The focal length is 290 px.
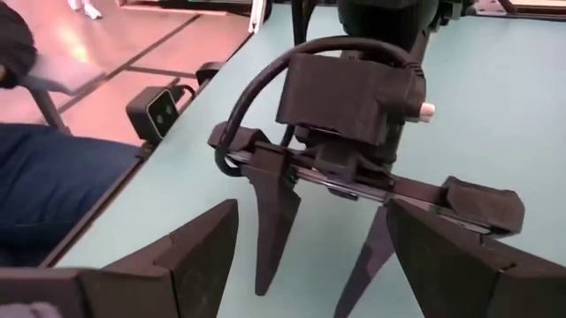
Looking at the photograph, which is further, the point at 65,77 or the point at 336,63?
the point at 65,77

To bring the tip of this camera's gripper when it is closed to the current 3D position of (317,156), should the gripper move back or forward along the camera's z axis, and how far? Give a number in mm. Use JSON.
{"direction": "forward", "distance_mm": 54}

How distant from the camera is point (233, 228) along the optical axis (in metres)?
0.098

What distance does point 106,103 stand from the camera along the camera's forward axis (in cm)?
188.2

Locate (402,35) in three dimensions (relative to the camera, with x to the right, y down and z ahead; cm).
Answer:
(6.7, -7.0, 15.9)

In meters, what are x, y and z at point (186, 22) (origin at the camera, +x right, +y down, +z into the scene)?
(-0.973, -1.371, 2.818)

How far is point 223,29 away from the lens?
266.4 cm

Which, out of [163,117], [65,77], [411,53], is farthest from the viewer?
[65,77]

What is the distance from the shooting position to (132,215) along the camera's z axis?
0.242m

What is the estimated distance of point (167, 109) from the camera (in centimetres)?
31.4

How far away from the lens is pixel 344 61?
120 millimetres

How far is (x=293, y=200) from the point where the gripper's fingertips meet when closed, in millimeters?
86

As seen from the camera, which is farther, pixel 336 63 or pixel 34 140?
pixel 34 140

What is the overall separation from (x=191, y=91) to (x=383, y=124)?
0.996 feet

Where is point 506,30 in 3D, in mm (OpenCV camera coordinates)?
(383, -224, 486)

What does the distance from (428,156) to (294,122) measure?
0.693 ft

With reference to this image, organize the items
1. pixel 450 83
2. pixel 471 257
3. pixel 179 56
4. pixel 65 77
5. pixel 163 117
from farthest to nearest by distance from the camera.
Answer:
1. pixel 179 56
2. pixel 65 77
3. pixel 450 83
4. pixel 163 117
5. pixel 471 257

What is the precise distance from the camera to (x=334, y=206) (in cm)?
24.6

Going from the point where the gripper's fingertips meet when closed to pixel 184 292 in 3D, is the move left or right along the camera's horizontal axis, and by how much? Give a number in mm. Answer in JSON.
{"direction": "left", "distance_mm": 33}

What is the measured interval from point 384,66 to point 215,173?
7.87 inches

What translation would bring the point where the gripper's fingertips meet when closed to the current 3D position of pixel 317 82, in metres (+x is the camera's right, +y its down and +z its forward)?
(0.004, -0.052, 0.015)

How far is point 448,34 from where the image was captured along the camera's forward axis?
1.574 ft

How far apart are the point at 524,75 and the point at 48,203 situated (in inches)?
29.40

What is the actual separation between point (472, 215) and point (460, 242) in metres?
0.083

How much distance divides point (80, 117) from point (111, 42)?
1.136 m

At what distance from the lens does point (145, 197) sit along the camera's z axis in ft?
0.844

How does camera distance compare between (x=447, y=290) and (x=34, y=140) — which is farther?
(x=34, y=140)
